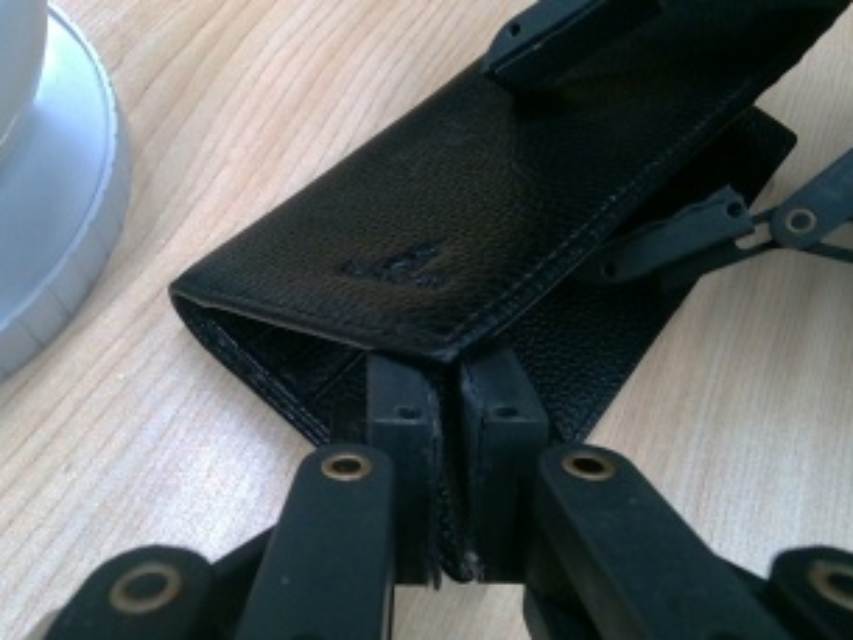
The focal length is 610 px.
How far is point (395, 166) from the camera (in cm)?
15.1
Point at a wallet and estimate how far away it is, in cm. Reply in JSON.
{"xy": [406, 264], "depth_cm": 10.7}
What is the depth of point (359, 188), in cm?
14.8
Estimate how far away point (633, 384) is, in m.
0.17
